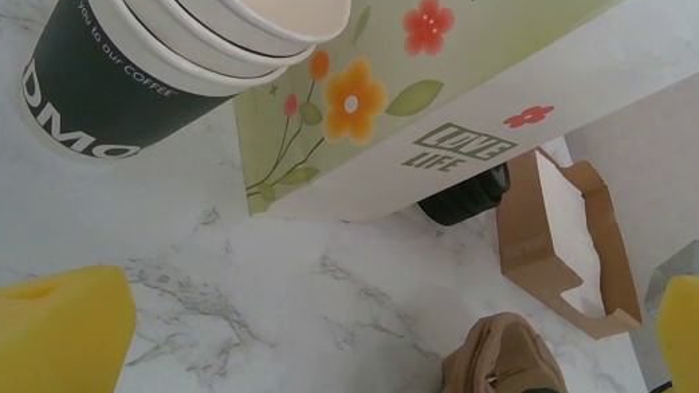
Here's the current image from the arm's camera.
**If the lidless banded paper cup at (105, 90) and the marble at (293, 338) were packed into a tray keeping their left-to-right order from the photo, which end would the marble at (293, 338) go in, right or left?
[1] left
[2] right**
2

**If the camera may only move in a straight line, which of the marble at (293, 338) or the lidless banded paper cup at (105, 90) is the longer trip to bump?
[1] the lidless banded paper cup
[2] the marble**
2

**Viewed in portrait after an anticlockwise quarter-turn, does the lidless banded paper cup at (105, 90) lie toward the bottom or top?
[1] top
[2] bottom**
2

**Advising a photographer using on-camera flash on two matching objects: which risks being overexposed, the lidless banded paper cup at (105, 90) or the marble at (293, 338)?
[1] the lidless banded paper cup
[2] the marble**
1

